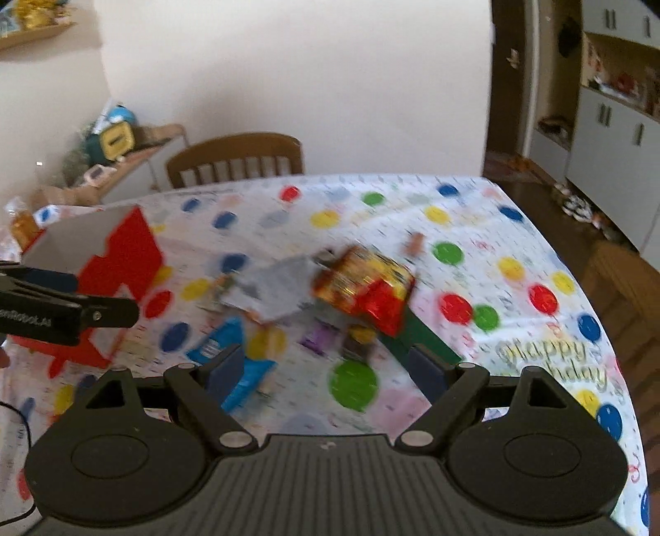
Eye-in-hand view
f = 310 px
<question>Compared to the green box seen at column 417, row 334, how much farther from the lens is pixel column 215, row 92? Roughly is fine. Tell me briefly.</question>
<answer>73cm behind.</answer>
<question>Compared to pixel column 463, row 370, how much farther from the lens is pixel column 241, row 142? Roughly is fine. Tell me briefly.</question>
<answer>74cm behind.</answer>
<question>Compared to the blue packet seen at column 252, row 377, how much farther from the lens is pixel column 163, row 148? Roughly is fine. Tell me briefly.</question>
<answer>72cm behind.</answer>
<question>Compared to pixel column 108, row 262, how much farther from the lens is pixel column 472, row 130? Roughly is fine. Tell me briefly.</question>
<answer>76cm behind.</answer>
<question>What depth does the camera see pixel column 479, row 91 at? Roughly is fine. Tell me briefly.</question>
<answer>Roughly 95cm.</answer>
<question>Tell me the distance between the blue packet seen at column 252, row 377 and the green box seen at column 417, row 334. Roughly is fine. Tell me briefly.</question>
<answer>The distance is about 16cm.</answer>
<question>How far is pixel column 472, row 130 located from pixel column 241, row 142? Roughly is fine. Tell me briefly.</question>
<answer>I'd say 91cm.</answer>
